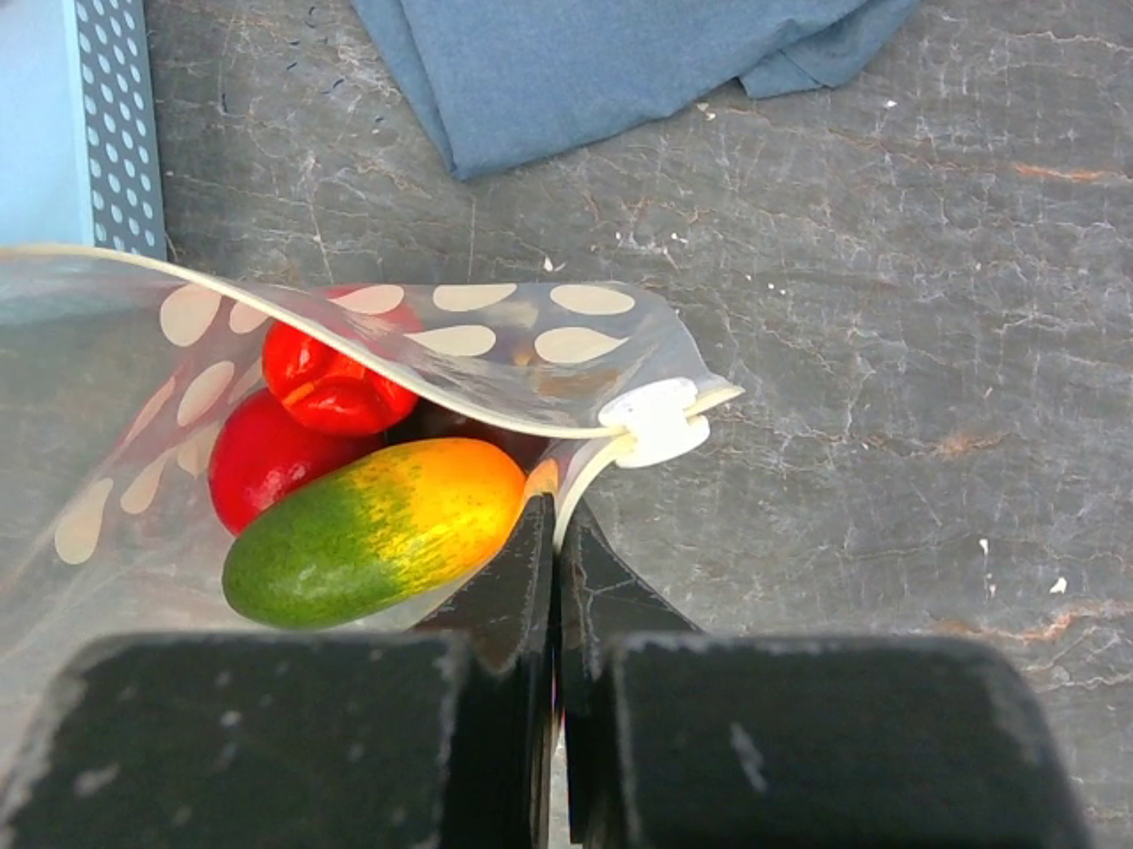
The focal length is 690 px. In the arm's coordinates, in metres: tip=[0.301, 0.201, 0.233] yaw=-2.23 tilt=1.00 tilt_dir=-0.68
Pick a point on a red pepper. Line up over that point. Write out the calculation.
Red pepper: at (340, 398)
Where the gripper would land: (548, 503)
Gap right in the image ≈ -0.081 m
Gap up in the image ≈ 0.040 m
Image right, in the arm's axes = (cos(yaw), sin(yaw)) = (cos(-2.23), sin(-2.23)) = (-0.612, -0.790)
Image up, in the arm's axes = (-sin(yaw), cos(yaw)) = (0.790, -0.612)
Move = gap right × image right + gap up × image up = -0.081 × (-0.612, -0.790) + 0.040 × (0.790, -0.612) = (0.081, 0.040) m
New position = tip + move = (0.301, 0.201) + (0.081, 0.040) = (0.382, 0.241) m
Distance to move = √(0.081² + 0.040²) = 0.090 m
Lined up before the move (within 0.02 m)? 0.090 ≥ 0.02, so no
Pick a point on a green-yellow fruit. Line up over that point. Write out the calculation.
Green-yellow fruit: at (408, 520)
Where the gripper would land: (548, 503)
Gap right in the image ≈ -0.052 m
Gap up in the image ≈ -0.006 m
Image right, in the arm's axes = (cos(yaw), sin(yaw)) = (cos(-2.23), sin(-2.23)) = (-0.612, -0.790)
Image up, in the arm's axes = (-sin(yaw), cos(yaw)) = (0.790, -0.612)
Move = gap right × image right + gap up × image up = -0.052 × (-0.612, -0.790) + (-0.006) × (0.790, -0.612) = (0.027, 0.045) m
New position = tip + move = (0.301, 0.201) + (0.027, 0.045) = (0.328, 0.246) m
Distance to move = √(0.027² + 0.045²) = 0.052 m
Lined up before the move (within 0.02 m)? 0.052 ≥ 0.02, so no
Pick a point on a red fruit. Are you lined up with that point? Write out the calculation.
Red fruit: at (266, 455)
Where the gripper would land: (548, 503)
Gap right in the image ≈ -0.117 m
Gap up in the image ≈ 0.019 m
Image right, in the arm's axes = (cos(yaw), sin(yaw)) = (cos(-2.23), sin(-2.23)) = (-0.612, -0.790)
Image up, in the arm's axes = (-sin(yaw), cos(yaw)) = (0.790, -0.612)
Move = gap right × image right + gap up × image up = -0.117 × (-0.612, -0.790) + 0.019 × (0.790, -0.612) = (0.087, 0.081) m
New position = tip + move = (0.301, 0.201) + (0.087, 0.081) = (0.388, 0.282) m
Distance to move = √(0.087² + 0.081²) = 0.119 m
Lined up (within 0.02 m)? 0.119 ≥ 0.02, so no
